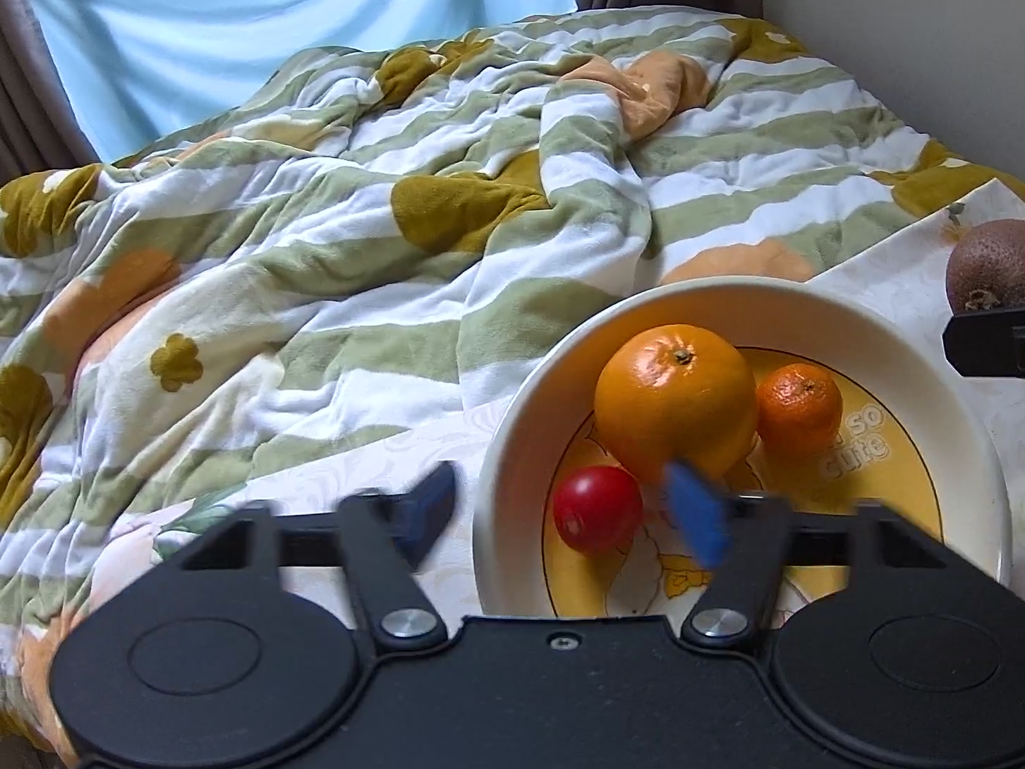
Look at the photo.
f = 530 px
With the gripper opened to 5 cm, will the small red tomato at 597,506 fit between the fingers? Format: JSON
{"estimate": true}

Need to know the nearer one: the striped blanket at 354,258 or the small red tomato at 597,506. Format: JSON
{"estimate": "small red tomato"}

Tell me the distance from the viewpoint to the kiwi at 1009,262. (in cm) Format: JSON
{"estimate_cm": 10.2}

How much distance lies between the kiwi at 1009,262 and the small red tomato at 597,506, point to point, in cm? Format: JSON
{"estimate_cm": 14.5}

